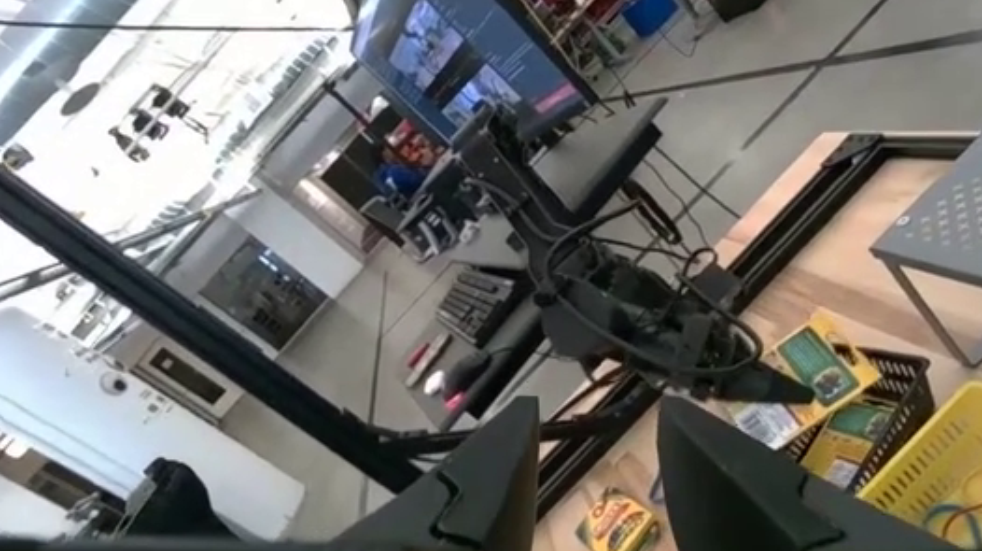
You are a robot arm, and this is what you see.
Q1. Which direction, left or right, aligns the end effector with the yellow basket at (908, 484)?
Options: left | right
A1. right

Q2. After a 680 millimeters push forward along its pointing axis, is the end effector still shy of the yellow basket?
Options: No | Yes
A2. No

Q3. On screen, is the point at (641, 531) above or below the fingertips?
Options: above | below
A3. below

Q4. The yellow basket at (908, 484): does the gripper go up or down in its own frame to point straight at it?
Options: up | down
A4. down

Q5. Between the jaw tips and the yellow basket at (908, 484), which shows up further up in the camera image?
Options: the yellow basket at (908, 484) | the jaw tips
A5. the jaw tips

